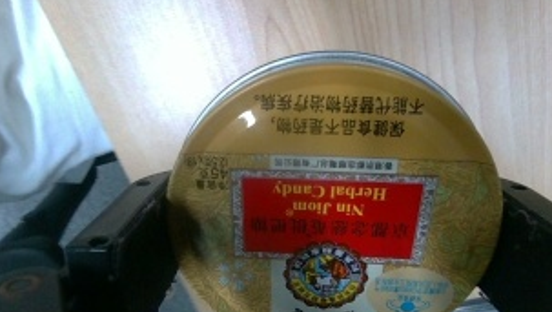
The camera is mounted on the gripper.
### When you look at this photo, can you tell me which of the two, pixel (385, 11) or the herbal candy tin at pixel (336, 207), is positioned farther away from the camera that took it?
Pixel (385, 11) is deeper.

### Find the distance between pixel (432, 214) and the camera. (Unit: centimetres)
About 7.7 cm.

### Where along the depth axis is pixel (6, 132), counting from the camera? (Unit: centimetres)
Somewhere near 29.4 cm.

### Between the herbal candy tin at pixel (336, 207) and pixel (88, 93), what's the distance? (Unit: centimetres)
That's roughly 22.4 cm.

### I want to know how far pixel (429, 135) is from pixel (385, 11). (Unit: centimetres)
Roughly 17.5 cm.

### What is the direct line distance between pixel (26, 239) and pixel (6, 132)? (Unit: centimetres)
Just about 14.6 cm.

